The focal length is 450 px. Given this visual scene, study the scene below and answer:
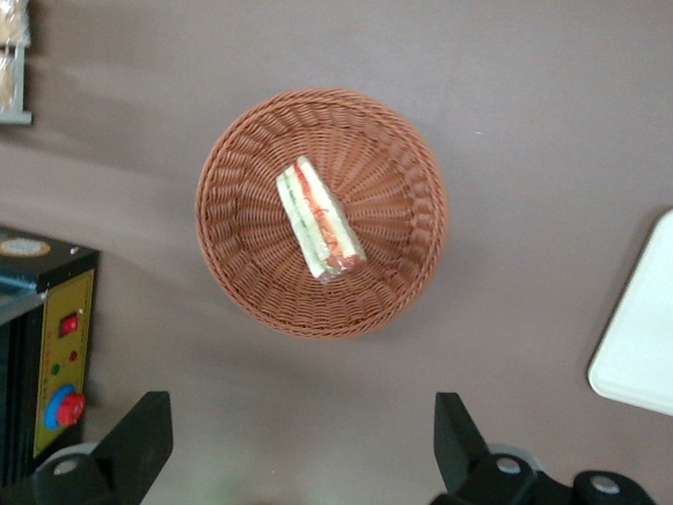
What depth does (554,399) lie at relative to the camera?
612mm

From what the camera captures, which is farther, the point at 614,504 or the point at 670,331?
the point at 670,331

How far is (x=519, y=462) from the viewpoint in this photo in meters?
0.103

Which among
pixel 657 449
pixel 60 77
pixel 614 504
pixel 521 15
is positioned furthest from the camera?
pixel 657 449

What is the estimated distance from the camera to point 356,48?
52.1 cm

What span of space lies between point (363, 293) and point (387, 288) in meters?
0.035

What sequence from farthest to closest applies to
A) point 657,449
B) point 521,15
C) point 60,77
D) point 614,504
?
point 657,449, point 60,77, point 521,15, point 614,504

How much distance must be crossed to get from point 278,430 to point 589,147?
1.838ft

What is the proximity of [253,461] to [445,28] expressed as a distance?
64.4 cm

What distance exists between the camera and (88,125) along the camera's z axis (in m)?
0.568

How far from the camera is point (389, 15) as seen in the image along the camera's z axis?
51.0 centimetres

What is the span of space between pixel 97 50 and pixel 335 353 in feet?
1.596

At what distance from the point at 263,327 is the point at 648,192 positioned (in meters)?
0.515

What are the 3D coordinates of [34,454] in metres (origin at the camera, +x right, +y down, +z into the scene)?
(-0.383, 0.256, 0.568)

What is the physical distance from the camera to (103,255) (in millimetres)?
610

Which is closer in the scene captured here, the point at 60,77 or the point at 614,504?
the point at 614,504

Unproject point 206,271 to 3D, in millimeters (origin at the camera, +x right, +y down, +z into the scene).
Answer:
(-174, 26, 605)

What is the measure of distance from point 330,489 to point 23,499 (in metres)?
0.654

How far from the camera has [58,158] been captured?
0.581m

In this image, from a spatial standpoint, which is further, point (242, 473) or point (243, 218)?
point (242, 473)

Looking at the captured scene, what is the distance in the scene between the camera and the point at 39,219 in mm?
604

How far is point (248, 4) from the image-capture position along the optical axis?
51.9cm

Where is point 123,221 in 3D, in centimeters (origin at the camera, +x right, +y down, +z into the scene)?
(-28.3, -4.1, 59.6)
